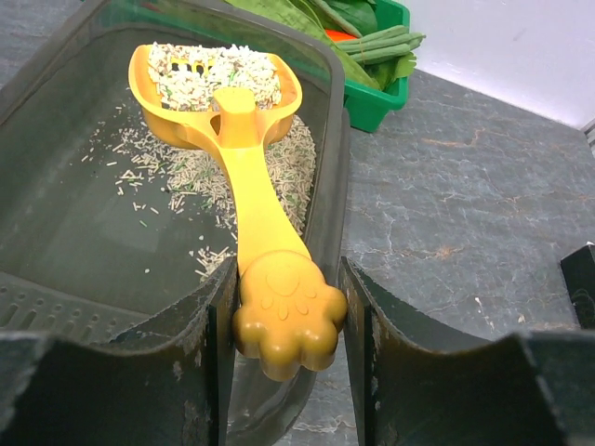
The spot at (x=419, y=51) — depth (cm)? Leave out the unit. 58.1
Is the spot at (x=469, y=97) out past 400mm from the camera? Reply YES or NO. YES
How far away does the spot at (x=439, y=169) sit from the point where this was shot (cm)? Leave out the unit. 44.8
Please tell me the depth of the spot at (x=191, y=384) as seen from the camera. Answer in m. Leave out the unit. 0.074
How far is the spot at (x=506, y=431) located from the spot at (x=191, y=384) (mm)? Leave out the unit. 57
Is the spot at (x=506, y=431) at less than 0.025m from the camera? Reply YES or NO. NO
